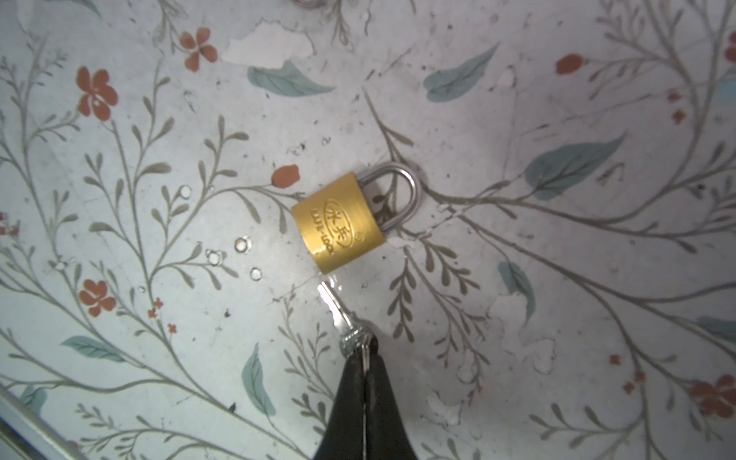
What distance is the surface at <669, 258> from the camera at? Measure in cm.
Roughly 8 cm.
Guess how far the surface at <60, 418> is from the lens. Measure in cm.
The camera is 12 cm from the surface at <60, 418>.
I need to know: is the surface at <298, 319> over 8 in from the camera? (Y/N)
N.
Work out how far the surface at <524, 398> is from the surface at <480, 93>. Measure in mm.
My estimate is 102 mm.
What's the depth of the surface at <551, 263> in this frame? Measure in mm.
Roughly 88 mm.
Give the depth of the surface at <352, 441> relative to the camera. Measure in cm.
About 6 cm.
